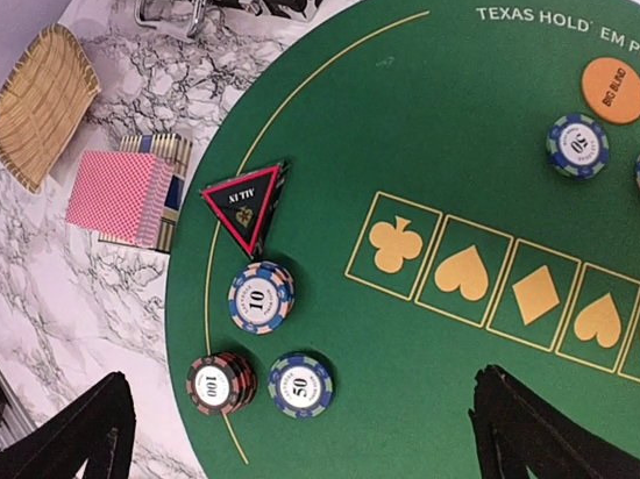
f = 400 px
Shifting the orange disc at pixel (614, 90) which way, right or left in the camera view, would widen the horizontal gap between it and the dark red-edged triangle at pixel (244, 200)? right
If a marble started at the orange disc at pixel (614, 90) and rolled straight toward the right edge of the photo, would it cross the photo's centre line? no
